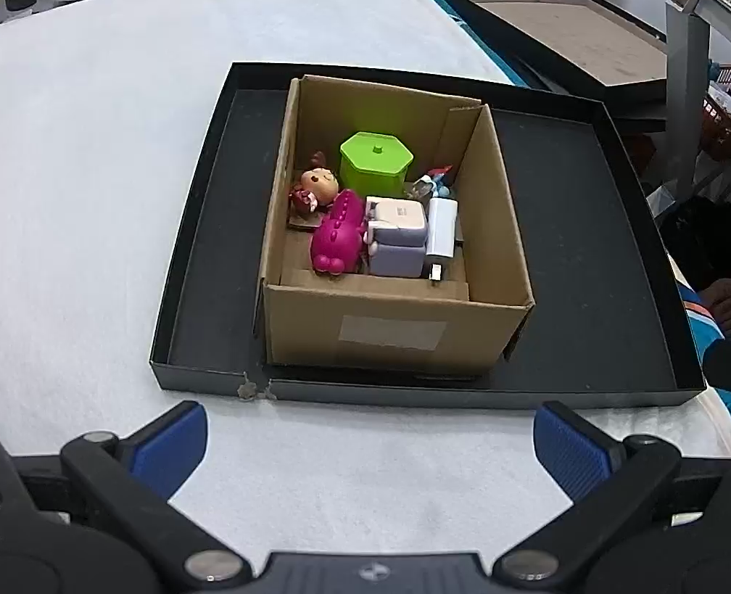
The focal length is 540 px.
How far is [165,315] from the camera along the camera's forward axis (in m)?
0.339

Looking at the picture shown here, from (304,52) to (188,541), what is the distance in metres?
0.618

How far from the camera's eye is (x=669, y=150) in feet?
2.221

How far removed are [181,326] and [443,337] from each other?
0.180m

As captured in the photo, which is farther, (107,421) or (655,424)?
(655,424)

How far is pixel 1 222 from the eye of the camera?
39.1 centimetres

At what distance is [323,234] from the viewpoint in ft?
1.221

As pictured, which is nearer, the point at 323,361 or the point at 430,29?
the point at 323,361

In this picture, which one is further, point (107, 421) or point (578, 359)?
point (578, 359)

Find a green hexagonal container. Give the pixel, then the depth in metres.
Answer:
(376, 160), 0.395 metres

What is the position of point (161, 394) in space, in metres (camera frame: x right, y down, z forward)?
(-0.132, 0.063, 0.330)

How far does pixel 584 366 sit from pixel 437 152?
0.208m

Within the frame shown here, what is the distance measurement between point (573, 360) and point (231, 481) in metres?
0.260

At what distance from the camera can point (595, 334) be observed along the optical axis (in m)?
0.405

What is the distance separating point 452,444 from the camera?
0.343 metres

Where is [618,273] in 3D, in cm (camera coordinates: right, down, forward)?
(22.6, -2.0, 44.5)

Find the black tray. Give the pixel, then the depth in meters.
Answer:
(589, 245), 0.456 meters

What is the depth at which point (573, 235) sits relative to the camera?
46.0 cm

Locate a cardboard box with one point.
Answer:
(393, 332)

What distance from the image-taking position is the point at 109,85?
51.5 centimetres
